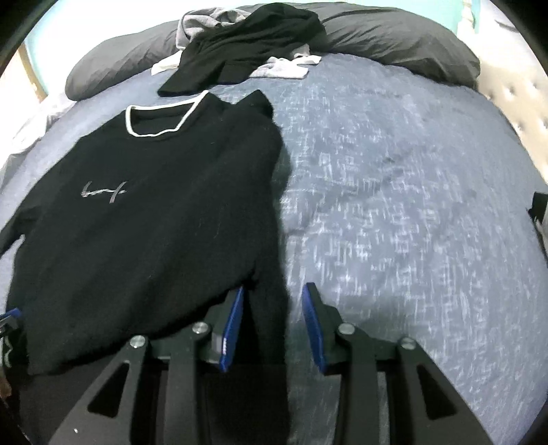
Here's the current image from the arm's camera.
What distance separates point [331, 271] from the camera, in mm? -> 141
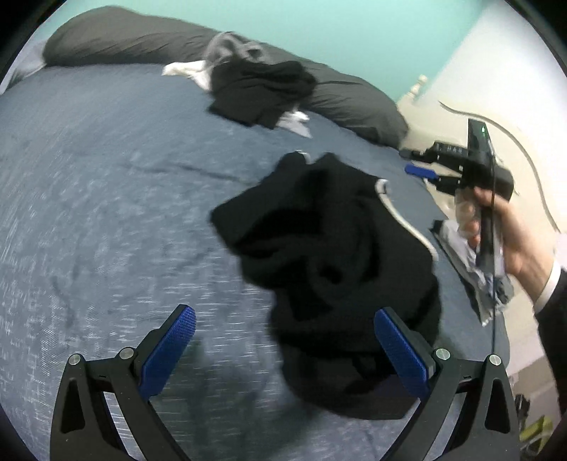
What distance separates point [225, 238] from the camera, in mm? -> 233
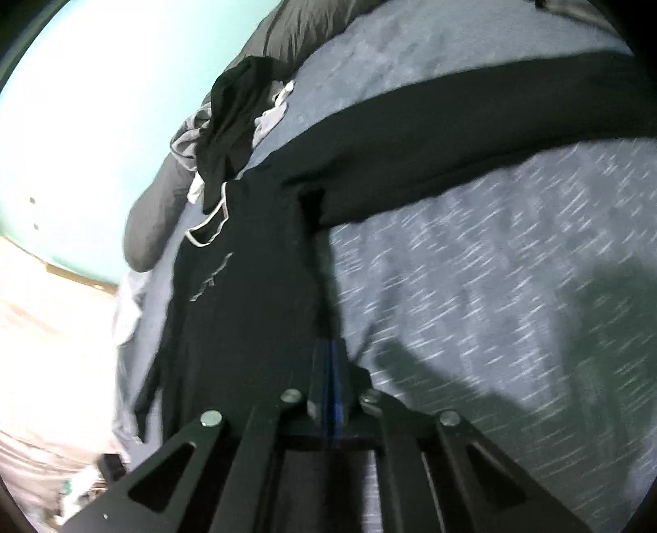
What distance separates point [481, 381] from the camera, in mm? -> 93
